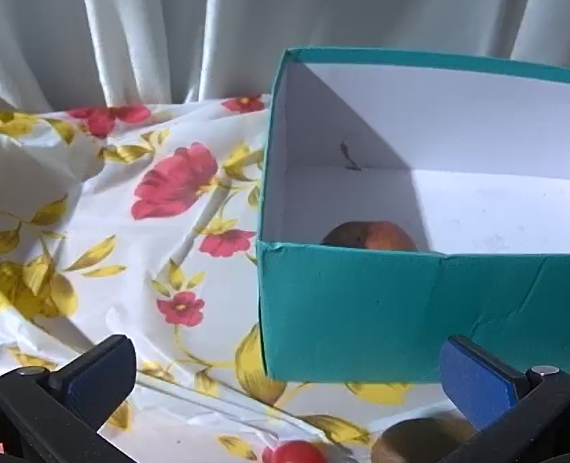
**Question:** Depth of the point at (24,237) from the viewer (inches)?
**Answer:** Approx. 14.0 inches

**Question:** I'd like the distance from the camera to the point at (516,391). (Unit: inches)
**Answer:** Approx. 3.7 inches

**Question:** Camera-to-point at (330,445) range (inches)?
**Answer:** Approx. 9.9 inches

